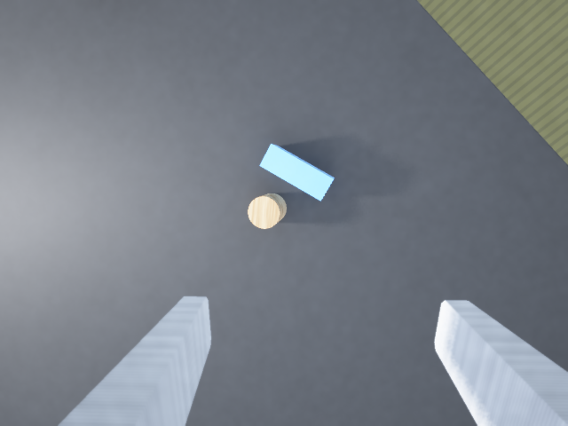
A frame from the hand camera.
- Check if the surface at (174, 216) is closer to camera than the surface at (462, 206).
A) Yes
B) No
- B) No
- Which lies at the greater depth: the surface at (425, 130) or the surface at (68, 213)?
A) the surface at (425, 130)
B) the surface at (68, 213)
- B) the surface at (68, 213)
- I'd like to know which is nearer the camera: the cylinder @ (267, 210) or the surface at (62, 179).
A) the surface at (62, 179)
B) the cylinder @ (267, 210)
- B) the cylinder @ (267, 210)
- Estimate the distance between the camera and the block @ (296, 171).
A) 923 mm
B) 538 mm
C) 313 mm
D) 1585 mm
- C) 313 mm
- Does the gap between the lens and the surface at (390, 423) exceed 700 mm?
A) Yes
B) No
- B) No
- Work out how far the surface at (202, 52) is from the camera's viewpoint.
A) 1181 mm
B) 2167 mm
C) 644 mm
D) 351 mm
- D) 351 mm
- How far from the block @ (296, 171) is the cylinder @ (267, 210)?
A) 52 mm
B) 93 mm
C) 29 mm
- A) 52 mm
